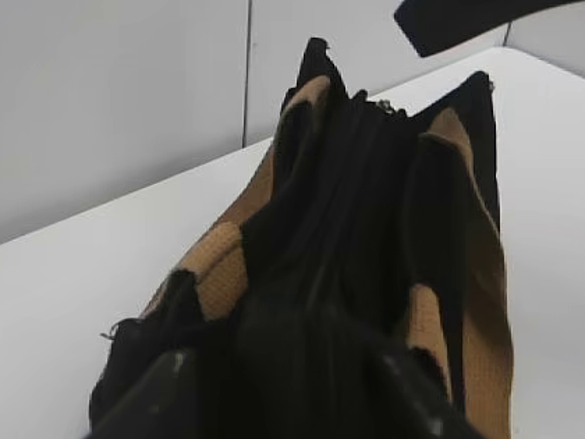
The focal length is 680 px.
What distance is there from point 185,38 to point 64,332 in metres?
0.236

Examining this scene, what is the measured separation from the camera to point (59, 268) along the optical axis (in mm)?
435

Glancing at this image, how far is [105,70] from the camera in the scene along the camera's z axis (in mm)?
475

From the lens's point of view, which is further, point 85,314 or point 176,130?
point 176,130

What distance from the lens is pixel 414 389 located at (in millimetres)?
100

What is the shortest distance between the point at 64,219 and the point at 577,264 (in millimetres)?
381

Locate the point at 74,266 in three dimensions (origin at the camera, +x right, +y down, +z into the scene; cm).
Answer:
(-14.1, 3.1, 43.7)

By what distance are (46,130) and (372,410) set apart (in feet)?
1.354

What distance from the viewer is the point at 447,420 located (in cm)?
9.3

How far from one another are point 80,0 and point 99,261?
16.7cm

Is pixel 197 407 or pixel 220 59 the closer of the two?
pixel 197 407

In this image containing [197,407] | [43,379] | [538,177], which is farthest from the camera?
[538,177]

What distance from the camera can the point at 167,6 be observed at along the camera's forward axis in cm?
48.2

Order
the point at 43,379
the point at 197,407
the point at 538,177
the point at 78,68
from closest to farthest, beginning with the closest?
the point at 197,407 < the point at 43,379 < the point at 78,68 < the point at 538,177

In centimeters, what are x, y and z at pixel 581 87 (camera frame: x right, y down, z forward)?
(30.5, -14.0, 73.6)

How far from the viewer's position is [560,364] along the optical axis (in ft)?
1.390

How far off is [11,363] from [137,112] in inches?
8.50

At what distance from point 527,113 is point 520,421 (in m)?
0.376

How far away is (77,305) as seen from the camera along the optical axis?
411 millimetres

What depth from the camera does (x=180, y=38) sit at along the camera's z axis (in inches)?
19.85

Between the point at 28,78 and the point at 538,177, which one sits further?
the point at 538,177

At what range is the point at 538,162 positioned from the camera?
0.606 metres

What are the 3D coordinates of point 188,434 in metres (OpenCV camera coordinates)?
(-0.016, 0.032, 0.102)
